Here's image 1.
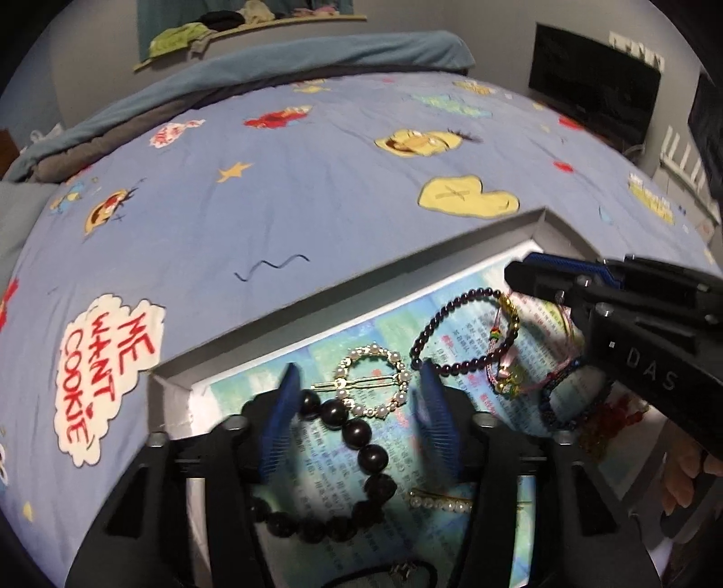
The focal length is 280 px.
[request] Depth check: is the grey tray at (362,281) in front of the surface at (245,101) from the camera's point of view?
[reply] Yes
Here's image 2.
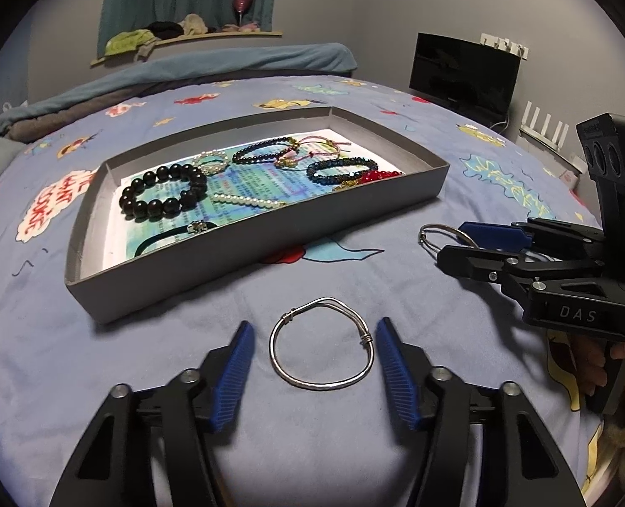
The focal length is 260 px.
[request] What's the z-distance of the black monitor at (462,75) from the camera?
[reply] 101.5 centimetres
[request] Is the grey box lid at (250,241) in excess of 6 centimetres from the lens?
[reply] Yes
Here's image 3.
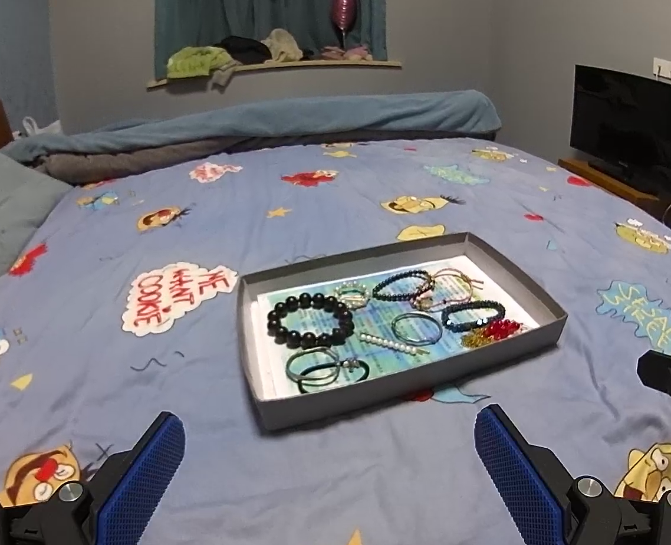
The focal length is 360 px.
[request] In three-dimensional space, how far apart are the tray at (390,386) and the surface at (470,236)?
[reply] 26.4 centimetres
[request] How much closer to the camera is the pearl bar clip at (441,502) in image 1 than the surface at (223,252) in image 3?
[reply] 41.3 centimetres
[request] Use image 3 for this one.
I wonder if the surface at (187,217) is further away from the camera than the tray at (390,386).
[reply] Yes
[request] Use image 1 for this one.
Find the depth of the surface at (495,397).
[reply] 13.3 centimetres
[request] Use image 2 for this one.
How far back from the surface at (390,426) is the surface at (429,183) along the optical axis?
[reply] 11.0 centimetres
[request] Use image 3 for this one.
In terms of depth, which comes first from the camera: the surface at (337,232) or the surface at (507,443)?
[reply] The surface at (507,443)
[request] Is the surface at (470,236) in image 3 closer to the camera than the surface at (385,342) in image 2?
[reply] No
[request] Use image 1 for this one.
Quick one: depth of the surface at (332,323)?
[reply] 15.6 centimetres
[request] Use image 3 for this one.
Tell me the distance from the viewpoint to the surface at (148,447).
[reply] 7.9 centimetres
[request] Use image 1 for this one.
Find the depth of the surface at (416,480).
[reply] 11.2 centimetres
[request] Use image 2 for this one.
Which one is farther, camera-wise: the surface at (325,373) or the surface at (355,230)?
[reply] The surface at (355,230)
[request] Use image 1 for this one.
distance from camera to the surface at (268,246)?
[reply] 20.8 centimetres
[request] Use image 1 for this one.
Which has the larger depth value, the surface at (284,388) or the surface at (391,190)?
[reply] The surface at (391,190)
